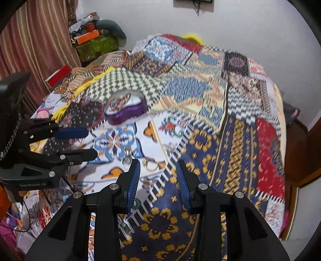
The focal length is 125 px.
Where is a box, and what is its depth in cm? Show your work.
Location: (125, 110)
Endpoints: (104, 114), (145, 97)
Apparent size = √((145 - 104)² + (114 - 97)²) = 44 px
Actual size ≈ 9.7 cm
Distance = focal length × actual size / apparent size = 125 × 9.7 / 44 = 27.6 cm
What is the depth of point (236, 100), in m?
0.291
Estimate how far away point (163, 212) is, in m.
0.121
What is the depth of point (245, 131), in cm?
22.2
